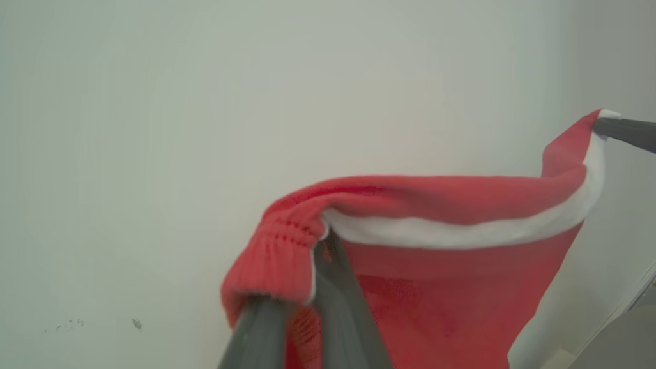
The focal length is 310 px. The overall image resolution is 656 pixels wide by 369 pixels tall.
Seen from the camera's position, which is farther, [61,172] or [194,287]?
[194,287]

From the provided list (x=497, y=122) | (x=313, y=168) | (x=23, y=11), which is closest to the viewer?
(x=23, y=11)

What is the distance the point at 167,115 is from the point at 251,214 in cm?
8.7

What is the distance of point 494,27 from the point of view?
0.381 m

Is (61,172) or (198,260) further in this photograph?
(198,260)

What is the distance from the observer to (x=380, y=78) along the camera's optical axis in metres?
0.295

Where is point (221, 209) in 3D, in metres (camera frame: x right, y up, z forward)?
(-0.076, -0.018, 0.215)

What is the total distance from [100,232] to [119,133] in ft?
0.200

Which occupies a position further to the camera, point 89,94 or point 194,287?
point 194,287

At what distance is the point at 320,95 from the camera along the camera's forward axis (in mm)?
257

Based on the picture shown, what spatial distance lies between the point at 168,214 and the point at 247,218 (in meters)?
0.055

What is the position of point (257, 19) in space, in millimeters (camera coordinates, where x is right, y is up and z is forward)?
(-50, 116, 224)

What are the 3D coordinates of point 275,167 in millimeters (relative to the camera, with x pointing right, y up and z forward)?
(-40, 13, 237)

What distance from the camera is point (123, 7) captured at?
0.177 m

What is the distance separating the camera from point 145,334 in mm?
189

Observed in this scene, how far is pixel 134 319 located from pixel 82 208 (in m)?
0.079

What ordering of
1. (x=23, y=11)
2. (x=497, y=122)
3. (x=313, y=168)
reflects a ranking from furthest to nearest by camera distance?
1. (x=497, y=122)
2. (x=313, y=168)
3. (x=23, y=11)

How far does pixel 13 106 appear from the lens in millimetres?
149

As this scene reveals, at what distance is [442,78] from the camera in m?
0.344

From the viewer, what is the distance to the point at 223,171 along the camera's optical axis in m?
0.215

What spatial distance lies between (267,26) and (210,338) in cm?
23.2

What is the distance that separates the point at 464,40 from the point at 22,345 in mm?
461

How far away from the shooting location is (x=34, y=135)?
15.5cm
